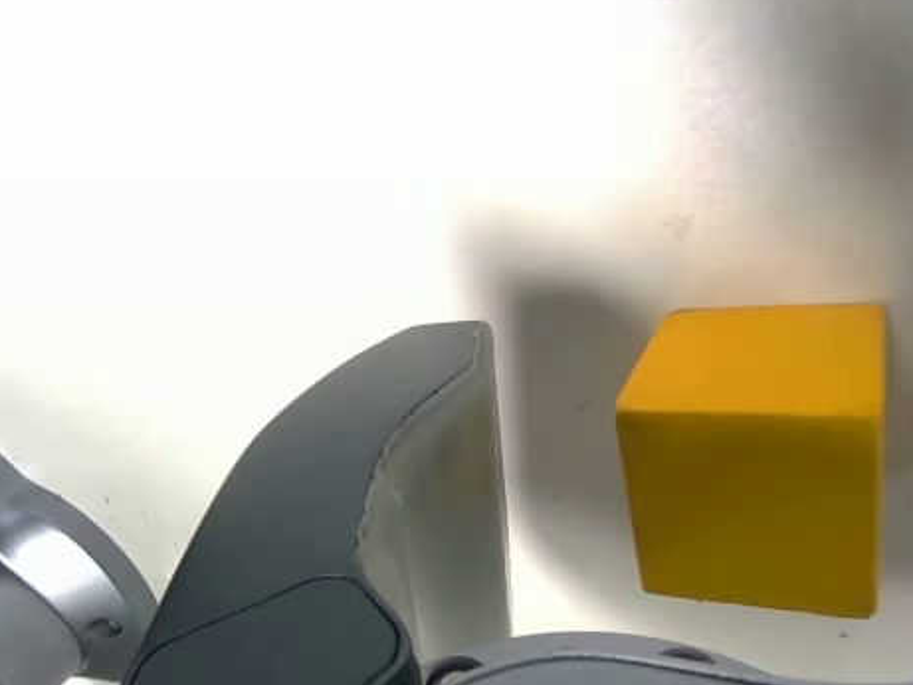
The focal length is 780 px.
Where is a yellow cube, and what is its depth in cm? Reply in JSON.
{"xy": [751, 408], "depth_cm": 11.6}
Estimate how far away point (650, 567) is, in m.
0.136
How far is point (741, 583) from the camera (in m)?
0.129
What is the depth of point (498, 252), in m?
0.166
